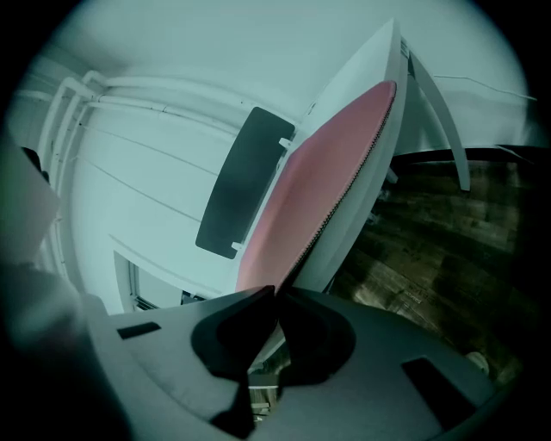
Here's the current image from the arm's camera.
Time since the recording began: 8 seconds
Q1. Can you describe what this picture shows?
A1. It is a tilted fisheye view past a gripper's dark fingers, showing a white table with a pink sheet-like item on it and a dark panel beside it, near a white wall with pipes.

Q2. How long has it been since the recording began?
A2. 8 seconds

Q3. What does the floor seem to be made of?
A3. It seems to be made of wood or wood-look planks.

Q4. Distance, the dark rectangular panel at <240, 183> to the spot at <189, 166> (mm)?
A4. 313 mm

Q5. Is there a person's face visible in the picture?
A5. No, there is no face to be seen.

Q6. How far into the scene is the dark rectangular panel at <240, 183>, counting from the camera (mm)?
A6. 601 mm

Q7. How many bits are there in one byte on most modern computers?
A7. Eight bits

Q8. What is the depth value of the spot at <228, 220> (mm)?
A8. 635 mm

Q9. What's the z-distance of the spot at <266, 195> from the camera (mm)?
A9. 636 mm

